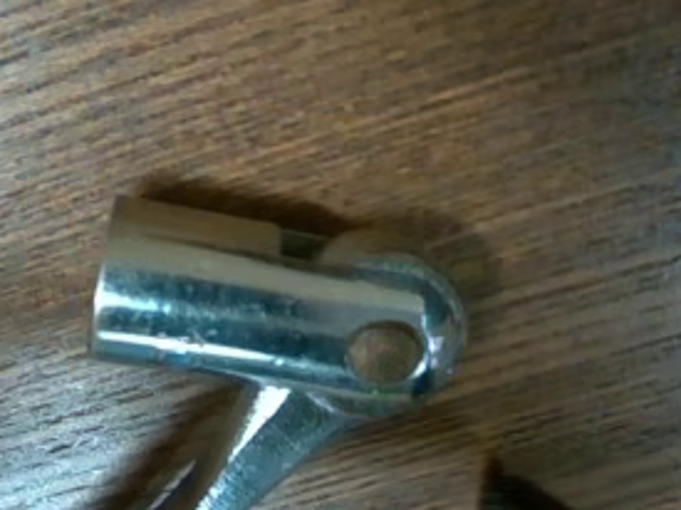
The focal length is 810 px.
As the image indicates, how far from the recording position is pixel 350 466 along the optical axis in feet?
0.320

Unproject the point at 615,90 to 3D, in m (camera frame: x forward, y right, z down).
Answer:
(0.087, 0.027, -0.017)

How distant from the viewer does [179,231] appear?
75 mm

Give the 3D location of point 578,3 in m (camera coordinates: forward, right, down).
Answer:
(0.083, 0.023, -0.025)

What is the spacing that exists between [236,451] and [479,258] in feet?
0.109

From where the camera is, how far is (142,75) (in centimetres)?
7.8

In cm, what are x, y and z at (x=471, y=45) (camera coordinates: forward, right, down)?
(8.3, 1.3, -2.1)

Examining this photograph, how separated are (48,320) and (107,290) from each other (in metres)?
0.018

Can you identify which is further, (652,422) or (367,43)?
(652,422)

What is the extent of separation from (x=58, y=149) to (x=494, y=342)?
2.06 inches

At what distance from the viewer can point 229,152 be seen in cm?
8.2

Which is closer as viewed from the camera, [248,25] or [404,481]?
[248,25]

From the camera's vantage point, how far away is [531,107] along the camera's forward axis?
8.6cm

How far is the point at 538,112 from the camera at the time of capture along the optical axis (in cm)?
8.6

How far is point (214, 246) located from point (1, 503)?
0.045m

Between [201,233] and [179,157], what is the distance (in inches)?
0.41

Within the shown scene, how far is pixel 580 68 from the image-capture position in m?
0.086

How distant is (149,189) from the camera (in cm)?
8.2

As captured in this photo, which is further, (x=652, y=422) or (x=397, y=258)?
(x=652, y=422)

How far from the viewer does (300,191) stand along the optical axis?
0.278 ft

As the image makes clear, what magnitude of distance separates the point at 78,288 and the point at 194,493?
0.025m
